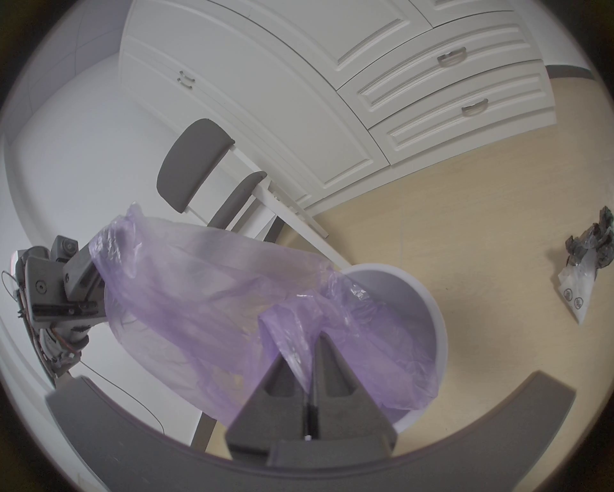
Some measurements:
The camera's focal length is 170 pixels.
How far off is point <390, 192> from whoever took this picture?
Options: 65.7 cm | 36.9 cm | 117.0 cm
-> 65.7 cm
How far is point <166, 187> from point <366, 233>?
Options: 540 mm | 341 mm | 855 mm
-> 855 mm
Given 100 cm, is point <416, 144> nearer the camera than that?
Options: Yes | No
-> Yes
